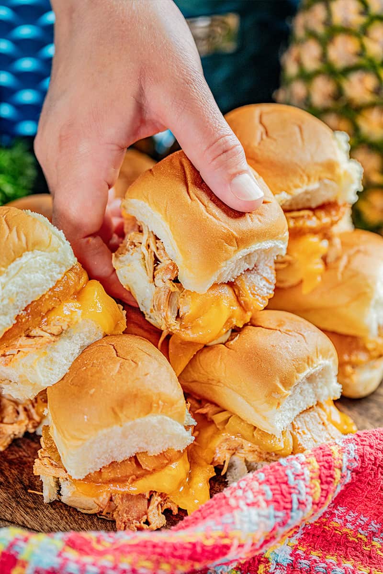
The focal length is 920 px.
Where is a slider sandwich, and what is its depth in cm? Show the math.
Location: (121, 438)
Opposite edges: (97, 341), (146, 527)
Size in the image = √((146 - 97)² + (527 - 341)²) = 192 px
Physical size ≈ 7.3 cm
Depth = focal length × physical size / size in the image = 920 × 7.3 / 192 = 35.0 cm
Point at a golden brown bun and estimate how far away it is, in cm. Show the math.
Location: (202, 222)
Opposite edges: (130, 186), (282, 251)
Size in the image = √((282 - 130)² + (251 - 186)²) = 165 px
Physical size ≈ 6.4 cm
Depth = focal length × physical size / size in the image = 920 × 6.4 / 165 = 35.7 cm
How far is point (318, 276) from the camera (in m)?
0.432
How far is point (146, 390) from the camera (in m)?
0.339
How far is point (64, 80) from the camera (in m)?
0.403
